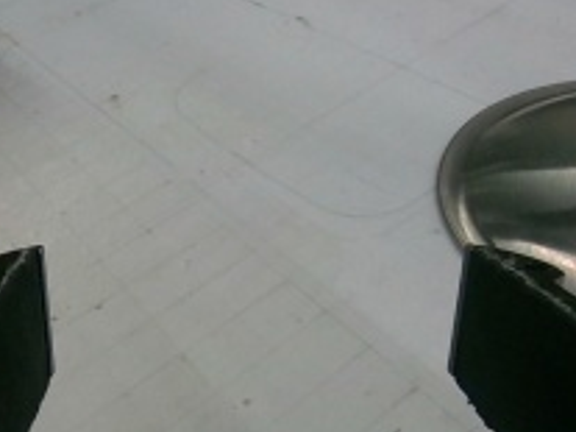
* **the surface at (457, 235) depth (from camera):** 23.0 cm.
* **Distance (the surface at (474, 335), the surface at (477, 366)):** 0.5 cm.
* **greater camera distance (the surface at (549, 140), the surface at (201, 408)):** The surface at (549, 140).
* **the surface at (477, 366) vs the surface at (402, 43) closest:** The surface at (477, 366).
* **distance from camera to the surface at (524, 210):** 23.5 cm.
